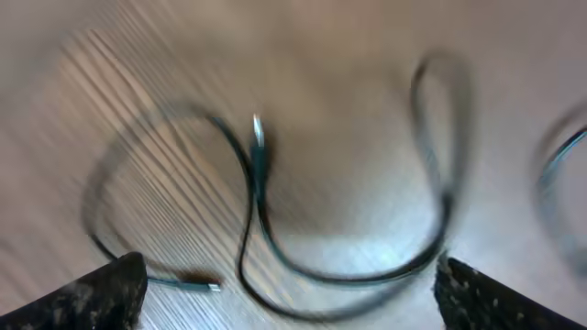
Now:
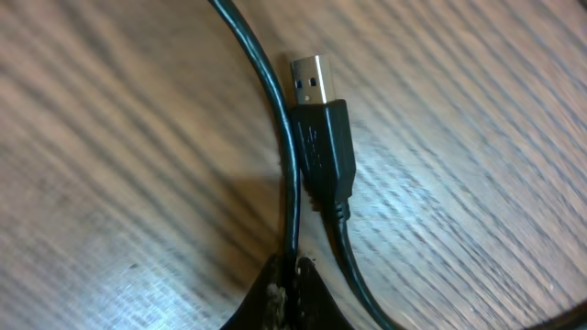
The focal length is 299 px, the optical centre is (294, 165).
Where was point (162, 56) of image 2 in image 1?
[204, 150]
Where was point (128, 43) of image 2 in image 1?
[193, 144]
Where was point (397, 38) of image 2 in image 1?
[301, 147]
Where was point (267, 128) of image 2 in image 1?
[243, 181]
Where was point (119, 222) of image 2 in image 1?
[180, 215]
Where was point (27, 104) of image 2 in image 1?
[153, 165]
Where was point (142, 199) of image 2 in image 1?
[190, 206]
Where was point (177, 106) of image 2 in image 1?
[208, 170]
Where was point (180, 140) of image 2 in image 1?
[207, 183]
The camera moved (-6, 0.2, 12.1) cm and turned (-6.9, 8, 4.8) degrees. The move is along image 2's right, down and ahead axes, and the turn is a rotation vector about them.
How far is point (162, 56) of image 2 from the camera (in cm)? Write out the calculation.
In image 1: (204, 150)
Lens distortion: small
With the camera's turn undone = (204, 150) rotated by (6.9, -8, -4.8) degrees = (152, 122)
Disparity in y = 122 - 56 = 66 px
Pixels from centre = 122 - 165 = -43 px
Depth = (focal length * move down - pixels from centre * move ahead) / disparity = (299 * 0.2 - (-43) * 12.1) / 66 = (59.8 - (-520.3)) / 66 = 580.1 / 66 = 8.8 cm
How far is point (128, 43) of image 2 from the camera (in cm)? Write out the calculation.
In image 1: (193, 144)
Lens distortion: small
With the camera's turn undone = (193, 144) rotated by (6.9, -8, -4.8) degrees = (139, 116)
Disparity in y = 116 - 43 = 73 px
Pixels from centre = 116 - 165 = -49 px
Depth = (focal length * move down - pixels from centre * move ahead) / disparity = (299 * 0.2 - (-49) * 12.1) / 73 = (59.8 - (-592.9)) / 73 = 652.7 / 73 = 8.9 cm
